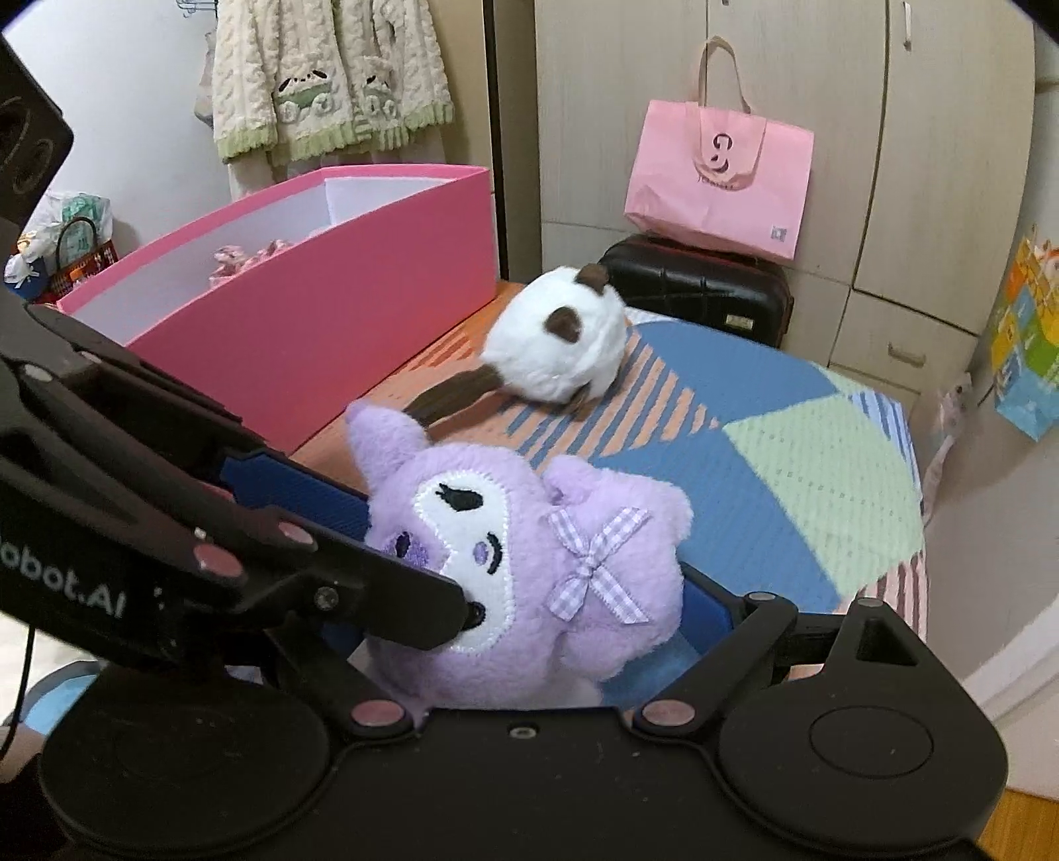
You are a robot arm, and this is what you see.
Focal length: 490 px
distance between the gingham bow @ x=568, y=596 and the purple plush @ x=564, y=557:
1.0 cm
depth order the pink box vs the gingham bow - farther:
The pink box
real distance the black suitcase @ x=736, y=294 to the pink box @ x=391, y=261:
66.5 cm
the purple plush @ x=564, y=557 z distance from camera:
11.8 cm
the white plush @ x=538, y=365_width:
7.0 cm
